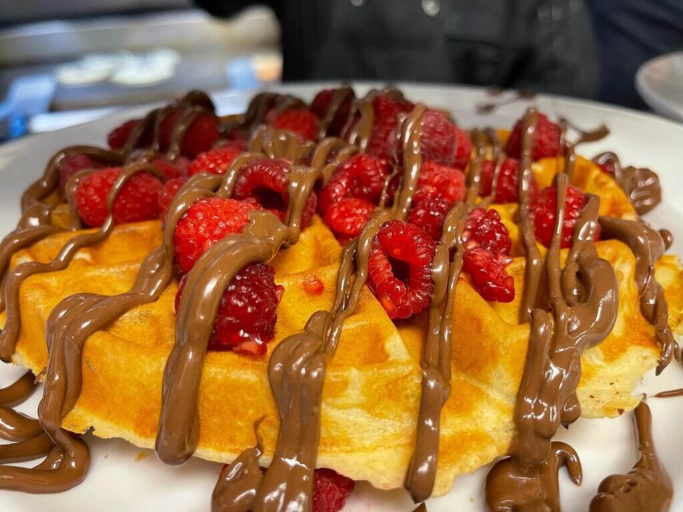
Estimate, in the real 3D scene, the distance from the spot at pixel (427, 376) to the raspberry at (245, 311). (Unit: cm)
4.0 cm

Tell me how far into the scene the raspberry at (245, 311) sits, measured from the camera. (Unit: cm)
19.6 cm

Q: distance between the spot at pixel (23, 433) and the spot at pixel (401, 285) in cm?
9.4 cm

